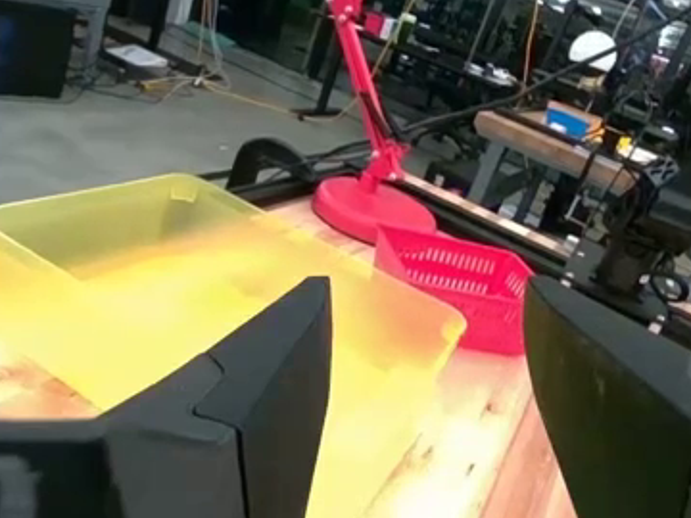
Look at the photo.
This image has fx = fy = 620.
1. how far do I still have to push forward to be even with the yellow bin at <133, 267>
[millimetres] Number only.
306
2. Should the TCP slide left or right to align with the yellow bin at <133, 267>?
left
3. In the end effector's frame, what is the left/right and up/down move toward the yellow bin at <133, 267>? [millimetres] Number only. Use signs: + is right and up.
(-185, -144)
